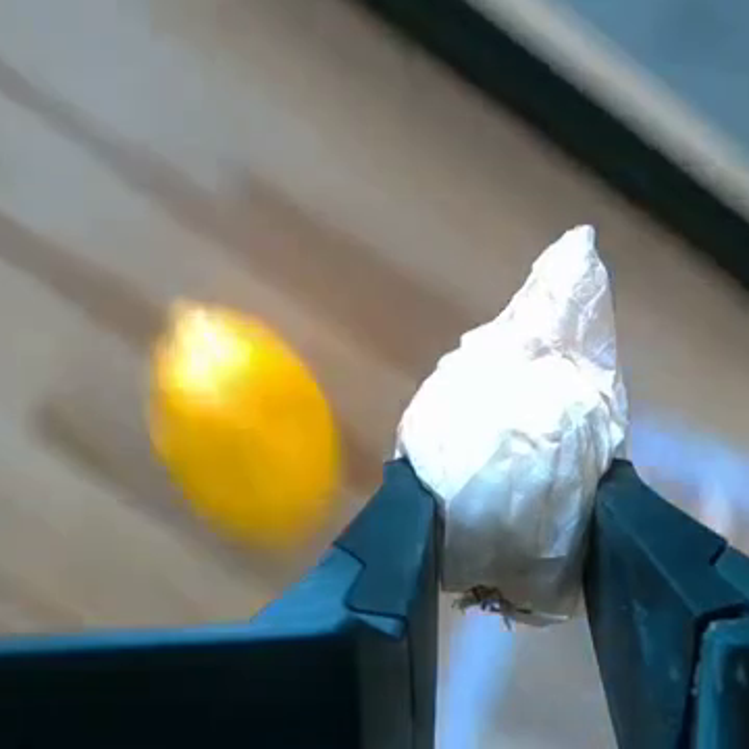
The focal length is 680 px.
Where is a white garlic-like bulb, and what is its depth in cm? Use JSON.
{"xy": [517, 450], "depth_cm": 9.1}
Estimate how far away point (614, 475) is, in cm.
9.9
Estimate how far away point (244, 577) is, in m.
0.23
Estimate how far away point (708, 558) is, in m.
0.07
